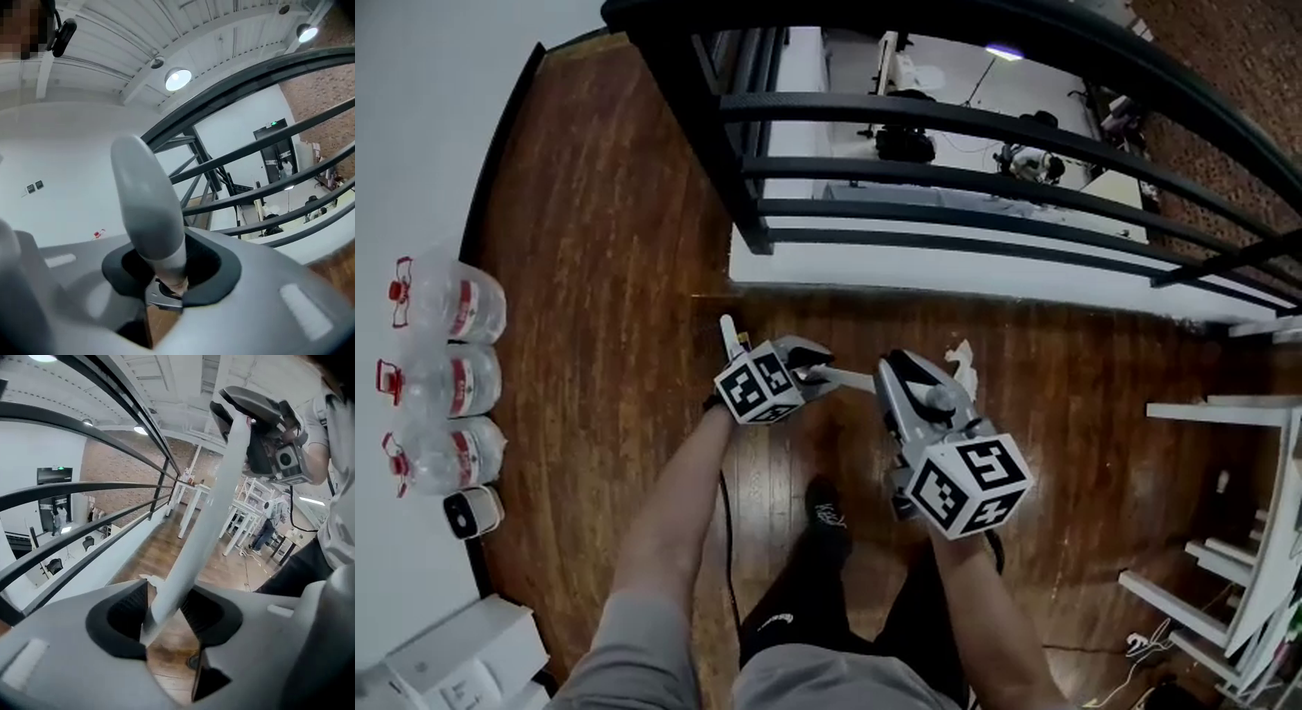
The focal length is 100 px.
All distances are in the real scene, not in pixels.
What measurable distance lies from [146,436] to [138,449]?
64.3 centimetres

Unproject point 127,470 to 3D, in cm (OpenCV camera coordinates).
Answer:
(-212.8, -274.8, 382.4)

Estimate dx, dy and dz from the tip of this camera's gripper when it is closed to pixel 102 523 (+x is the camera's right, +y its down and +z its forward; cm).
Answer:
(-35.4, -9.6, 31.8)

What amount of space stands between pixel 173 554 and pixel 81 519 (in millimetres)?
6724

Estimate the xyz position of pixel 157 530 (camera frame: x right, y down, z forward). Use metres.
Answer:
(-0.280, -0.025, 1.469)

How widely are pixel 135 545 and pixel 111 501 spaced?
4791 mm

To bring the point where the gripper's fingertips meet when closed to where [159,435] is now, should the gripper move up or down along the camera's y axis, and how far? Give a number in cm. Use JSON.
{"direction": "up", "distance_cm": 70.9}

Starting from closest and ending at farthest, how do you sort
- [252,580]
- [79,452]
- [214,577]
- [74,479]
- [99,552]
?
[99,552]
[214,577]
[252,580]
[79,452]
[74,479]

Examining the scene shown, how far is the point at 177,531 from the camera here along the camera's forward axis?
1.695m

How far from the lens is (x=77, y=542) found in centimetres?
349.0

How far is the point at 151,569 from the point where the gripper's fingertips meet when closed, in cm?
79.1

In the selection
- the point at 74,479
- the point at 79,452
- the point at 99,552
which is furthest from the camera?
the point at 74,479

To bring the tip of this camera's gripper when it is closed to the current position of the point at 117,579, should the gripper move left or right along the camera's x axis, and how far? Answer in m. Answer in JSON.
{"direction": "left", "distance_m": 0.397}

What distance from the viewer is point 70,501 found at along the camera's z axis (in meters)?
3.993

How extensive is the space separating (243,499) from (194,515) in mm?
2538

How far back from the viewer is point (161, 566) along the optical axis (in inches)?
35.57

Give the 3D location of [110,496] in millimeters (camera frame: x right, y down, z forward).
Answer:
(-3244, -1779, 4333)

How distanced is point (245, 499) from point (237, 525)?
1.049 meters

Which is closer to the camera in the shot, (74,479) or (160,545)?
(160,545)

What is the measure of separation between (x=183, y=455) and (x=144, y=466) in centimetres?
160.1

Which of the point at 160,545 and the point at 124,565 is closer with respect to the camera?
the point at 124,565

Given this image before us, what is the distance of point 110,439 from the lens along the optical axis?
0.252 metres

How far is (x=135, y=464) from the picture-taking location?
3.708 meters

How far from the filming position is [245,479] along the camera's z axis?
3655 millimetres

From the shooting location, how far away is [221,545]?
1891mm

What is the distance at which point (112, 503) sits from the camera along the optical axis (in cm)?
445.9

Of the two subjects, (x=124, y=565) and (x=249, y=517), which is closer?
(x=124, y=565)
